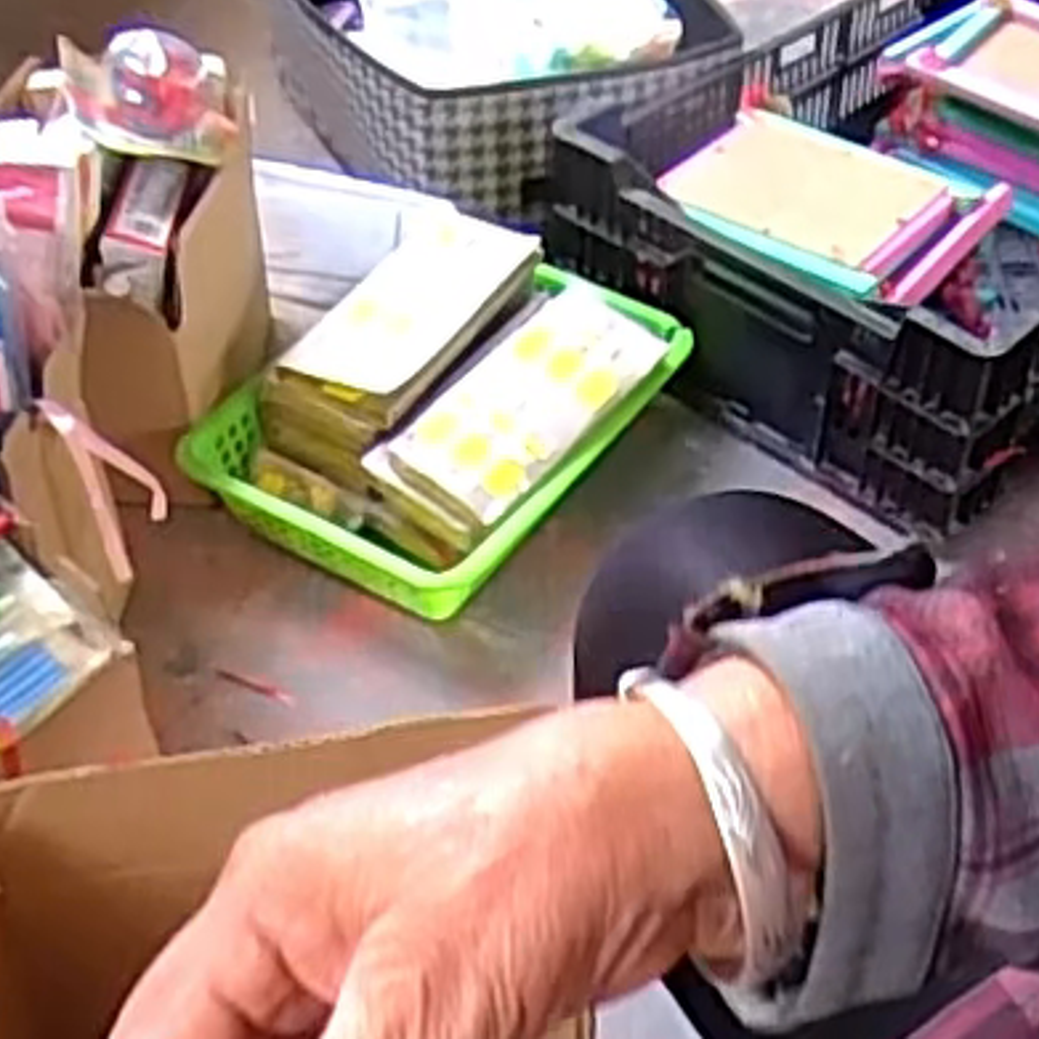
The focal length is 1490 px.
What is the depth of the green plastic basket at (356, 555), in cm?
108.6
